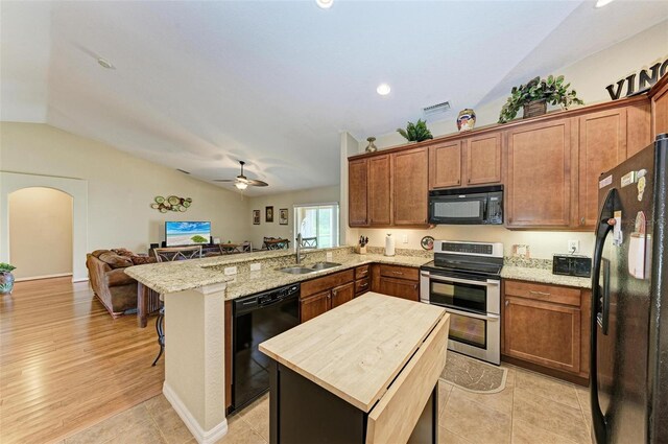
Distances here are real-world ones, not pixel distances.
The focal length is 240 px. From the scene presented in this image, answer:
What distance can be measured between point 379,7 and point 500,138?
6.15 ft

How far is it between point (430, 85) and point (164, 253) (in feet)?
17.4

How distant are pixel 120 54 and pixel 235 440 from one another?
4171mm

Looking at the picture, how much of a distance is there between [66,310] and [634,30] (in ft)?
26.4

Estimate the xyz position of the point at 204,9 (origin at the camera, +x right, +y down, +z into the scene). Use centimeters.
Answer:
(-108, -176, 199)

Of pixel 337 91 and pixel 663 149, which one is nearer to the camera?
pixel 663 149

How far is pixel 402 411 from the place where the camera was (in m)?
0.90

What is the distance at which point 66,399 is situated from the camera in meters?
2.04

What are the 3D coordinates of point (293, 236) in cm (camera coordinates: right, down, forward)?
(-141, 51, 843)

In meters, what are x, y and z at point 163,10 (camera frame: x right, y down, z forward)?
(-1.49, -1.84, 2.09)

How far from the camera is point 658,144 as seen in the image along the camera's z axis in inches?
27.5

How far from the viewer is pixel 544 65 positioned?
2418mm

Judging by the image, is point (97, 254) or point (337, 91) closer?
point (337, 91)

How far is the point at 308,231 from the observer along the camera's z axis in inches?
324

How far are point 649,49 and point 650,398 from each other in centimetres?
298

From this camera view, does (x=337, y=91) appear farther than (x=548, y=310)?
Yes

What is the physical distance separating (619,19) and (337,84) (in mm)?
2403

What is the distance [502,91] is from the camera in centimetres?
280

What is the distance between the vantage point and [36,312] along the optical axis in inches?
155

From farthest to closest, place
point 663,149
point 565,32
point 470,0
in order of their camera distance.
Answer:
point 565,32
point 470,0
point 663,149

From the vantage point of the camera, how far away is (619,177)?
3.18ft

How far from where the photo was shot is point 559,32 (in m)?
2.04

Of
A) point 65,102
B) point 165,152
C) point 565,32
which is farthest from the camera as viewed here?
point 165,152
